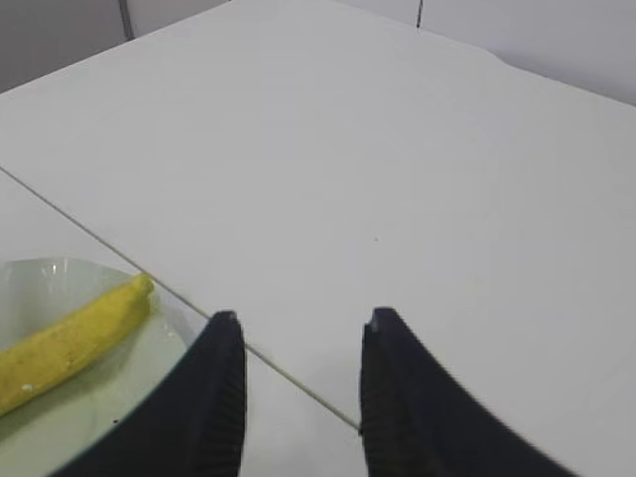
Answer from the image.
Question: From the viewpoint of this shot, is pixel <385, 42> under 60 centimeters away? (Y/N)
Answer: N

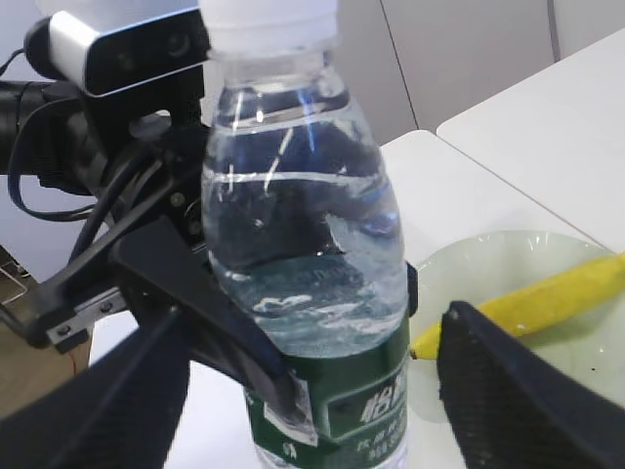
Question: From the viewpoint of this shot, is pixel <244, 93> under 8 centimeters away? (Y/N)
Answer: N

